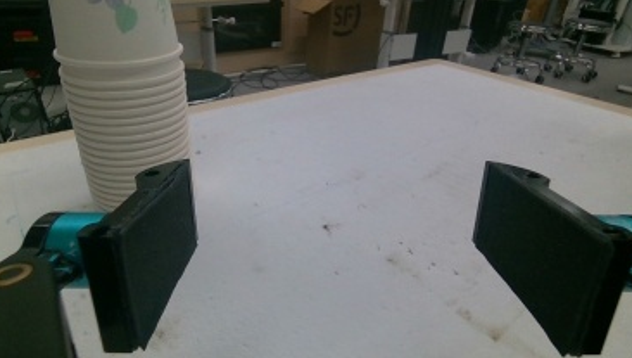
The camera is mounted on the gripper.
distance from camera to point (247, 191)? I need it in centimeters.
29.7 cm
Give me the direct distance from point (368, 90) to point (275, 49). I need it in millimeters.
2517 mm
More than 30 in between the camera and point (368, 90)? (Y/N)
N
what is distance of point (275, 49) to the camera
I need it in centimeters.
286.3 cm
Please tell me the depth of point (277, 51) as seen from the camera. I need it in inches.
113.1 in
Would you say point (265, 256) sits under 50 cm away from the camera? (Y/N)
Y
